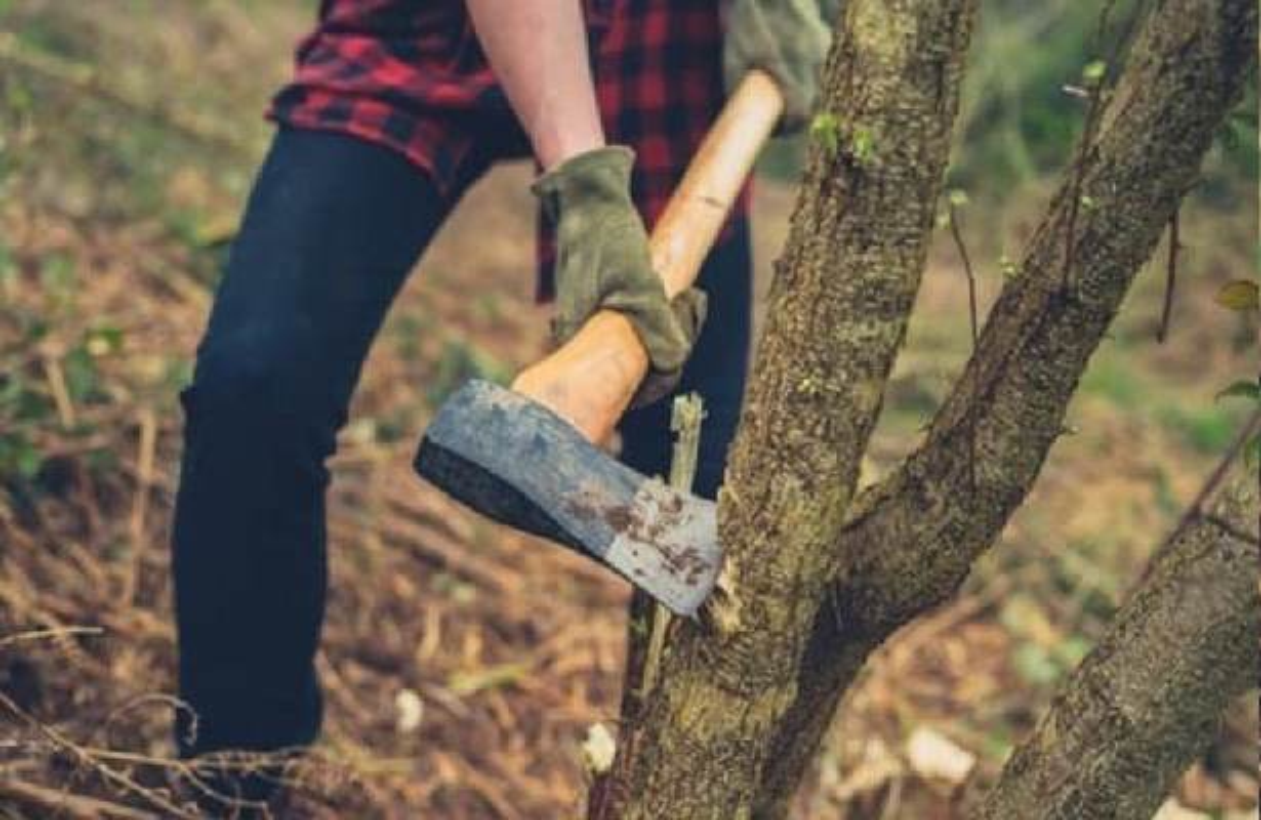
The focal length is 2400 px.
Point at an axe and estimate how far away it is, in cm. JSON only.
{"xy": [587, 400], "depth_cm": 144.3}
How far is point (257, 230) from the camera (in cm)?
160.0
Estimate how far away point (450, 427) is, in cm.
135.5
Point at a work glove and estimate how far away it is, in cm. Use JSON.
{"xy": [614, 263], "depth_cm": 150.1}
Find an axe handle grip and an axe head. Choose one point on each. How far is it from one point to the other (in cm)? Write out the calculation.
Axe handle grip: at (677, 259), depth ≈ 156.7 cm
Axe head: at (571, 490), depth ≈ 136.5 cm
Offset in the image plane ≈ 15.8 cm
Depth offset = 156.7 − 136.5 = 20.2 cm
Straight-line distance = √(offset in the image plane² + depth offset²) = √(15.8² + 20.2²) = 25.6 cm
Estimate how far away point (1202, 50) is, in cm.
125.3
